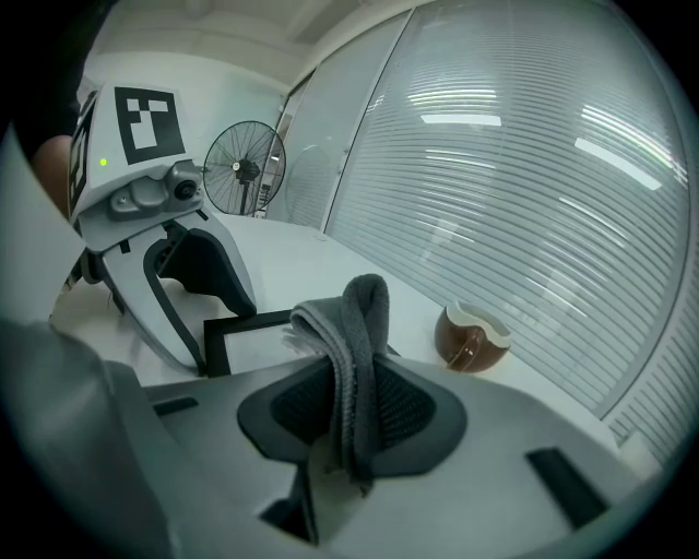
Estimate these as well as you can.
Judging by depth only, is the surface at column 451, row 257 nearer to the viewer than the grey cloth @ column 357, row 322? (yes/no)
No.

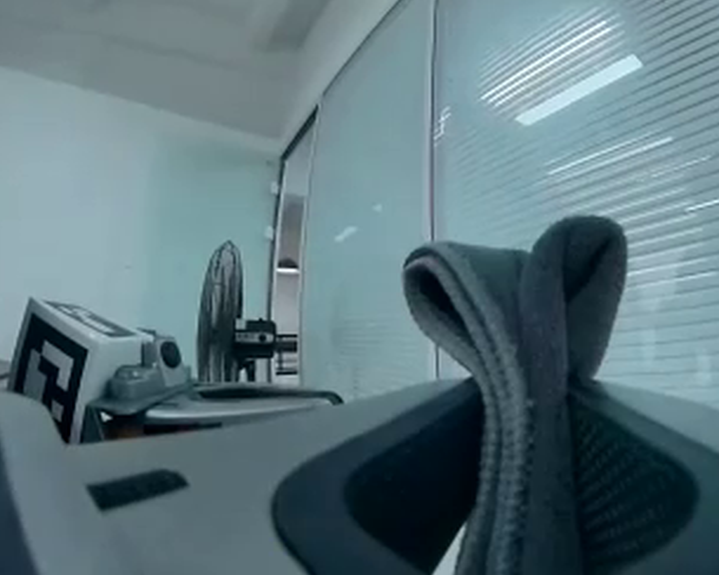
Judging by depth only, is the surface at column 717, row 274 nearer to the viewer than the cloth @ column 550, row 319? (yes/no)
No.

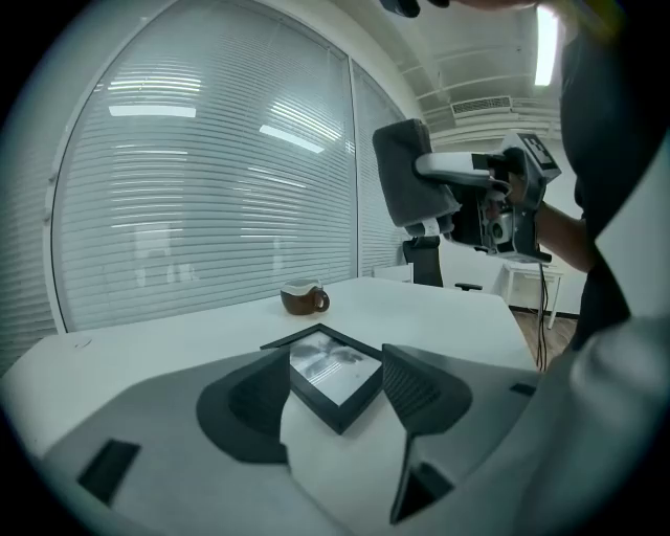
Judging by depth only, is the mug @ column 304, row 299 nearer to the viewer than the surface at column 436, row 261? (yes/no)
Yes.

